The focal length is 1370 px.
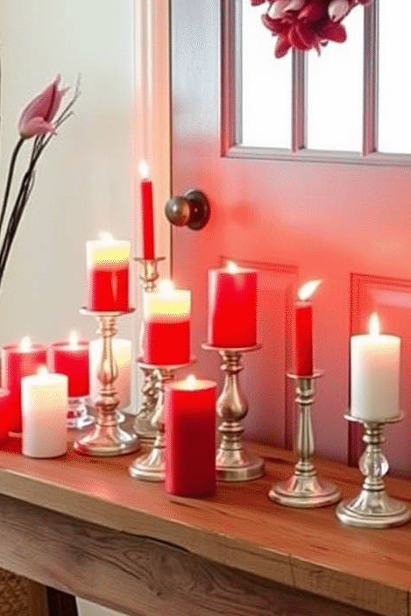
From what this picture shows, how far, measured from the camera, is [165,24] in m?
2.65

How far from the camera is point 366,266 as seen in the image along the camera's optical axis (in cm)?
235

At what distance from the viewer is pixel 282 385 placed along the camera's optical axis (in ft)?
8.24

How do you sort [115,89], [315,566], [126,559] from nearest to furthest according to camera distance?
1. [315,566]
2. [126,559]
3. [115,89]

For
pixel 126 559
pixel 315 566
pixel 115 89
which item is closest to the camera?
pixel 315 566

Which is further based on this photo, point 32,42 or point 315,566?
point 32,42

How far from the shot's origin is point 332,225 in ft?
7.85

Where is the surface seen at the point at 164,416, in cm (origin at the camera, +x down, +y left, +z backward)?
(18, 7, -227)

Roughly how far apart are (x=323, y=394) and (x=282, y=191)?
0.37 meters

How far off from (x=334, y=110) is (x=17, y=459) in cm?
81

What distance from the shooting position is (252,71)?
2510 mm

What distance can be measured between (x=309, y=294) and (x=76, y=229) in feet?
3.24

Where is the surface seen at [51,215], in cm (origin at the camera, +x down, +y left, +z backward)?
(-20, 34, -306)

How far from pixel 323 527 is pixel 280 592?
110 mm

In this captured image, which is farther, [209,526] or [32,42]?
[32,42]

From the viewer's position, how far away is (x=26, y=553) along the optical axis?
7.79 ft

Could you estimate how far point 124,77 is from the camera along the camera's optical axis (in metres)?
2.80

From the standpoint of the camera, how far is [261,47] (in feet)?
8.16

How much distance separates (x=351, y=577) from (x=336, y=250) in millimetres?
737

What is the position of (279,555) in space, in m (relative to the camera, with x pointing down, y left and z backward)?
(0.33, -0.10, -1.90)

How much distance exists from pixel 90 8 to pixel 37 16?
0.66ft

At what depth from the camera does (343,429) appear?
7.92 ft
